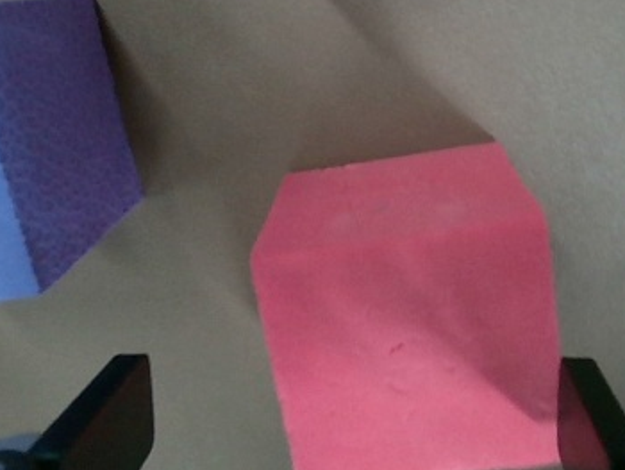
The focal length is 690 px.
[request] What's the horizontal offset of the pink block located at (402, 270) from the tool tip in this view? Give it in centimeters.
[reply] Right by 1.1cm
